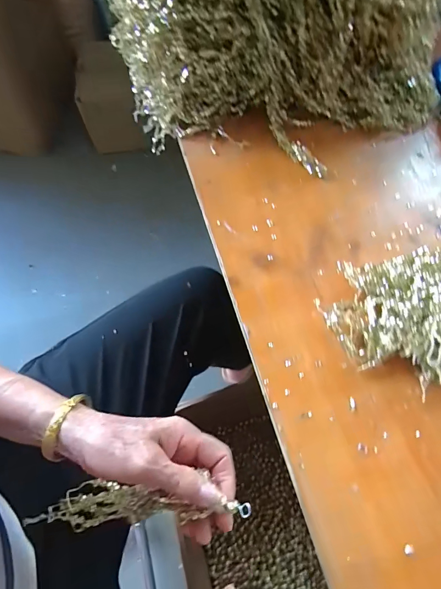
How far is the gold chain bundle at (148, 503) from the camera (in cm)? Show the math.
Opposite edges: (24, 521), (248, 502)
Physical span ≈ 19.2 cm
Span in pixels = √((248 − 24)² + (521 − 502)²) = 225 px
Focal length ≈ 370 px
Distance = focal length × physical span ÷ span in pixels = 370 × 19.2 ÷ 225 = 31.6 cm
